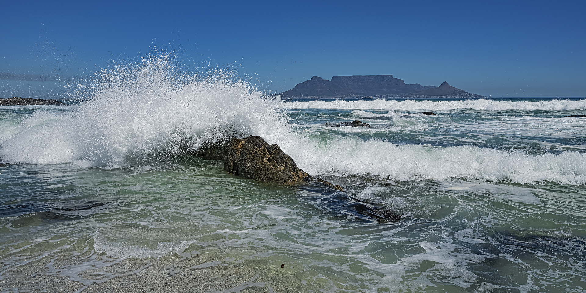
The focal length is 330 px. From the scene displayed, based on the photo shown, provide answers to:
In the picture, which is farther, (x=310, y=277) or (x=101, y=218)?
(x=101, y=218)

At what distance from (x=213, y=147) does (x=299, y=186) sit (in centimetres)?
304

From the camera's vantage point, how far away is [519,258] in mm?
2939

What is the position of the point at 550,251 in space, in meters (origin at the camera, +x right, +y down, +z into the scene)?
(2.46, 1.01, 3.11)

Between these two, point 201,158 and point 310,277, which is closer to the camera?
point 310,277

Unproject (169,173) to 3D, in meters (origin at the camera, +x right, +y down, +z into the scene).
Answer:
(-2.38, 0.53, 6.29)

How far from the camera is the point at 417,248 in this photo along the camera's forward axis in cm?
314

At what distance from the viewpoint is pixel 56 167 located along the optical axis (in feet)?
23.3

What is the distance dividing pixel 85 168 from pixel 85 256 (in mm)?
4751

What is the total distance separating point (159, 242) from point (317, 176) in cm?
401

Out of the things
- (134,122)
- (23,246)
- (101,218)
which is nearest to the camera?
(23,246)

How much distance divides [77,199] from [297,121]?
15.5 meters

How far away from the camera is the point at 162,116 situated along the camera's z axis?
7449mm

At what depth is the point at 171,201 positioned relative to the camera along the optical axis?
4.57 m

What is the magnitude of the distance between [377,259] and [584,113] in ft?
86.7

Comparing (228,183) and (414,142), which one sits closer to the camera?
(228,183)

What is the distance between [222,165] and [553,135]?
11.8 m

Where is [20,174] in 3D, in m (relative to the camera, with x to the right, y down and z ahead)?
(-5.29, 0.54, 6.30)

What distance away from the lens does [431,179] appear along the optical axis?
6176 mm

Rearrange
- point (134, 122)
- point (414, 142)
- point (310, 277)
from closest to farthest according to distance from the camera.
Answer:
point (310, 277)
point (134, 122)
point (414, 142)

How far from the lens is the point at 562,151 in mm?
7324

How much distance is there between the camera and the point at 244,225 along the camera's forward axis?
371 centimetres

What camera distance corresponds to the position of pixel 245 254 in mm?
2953
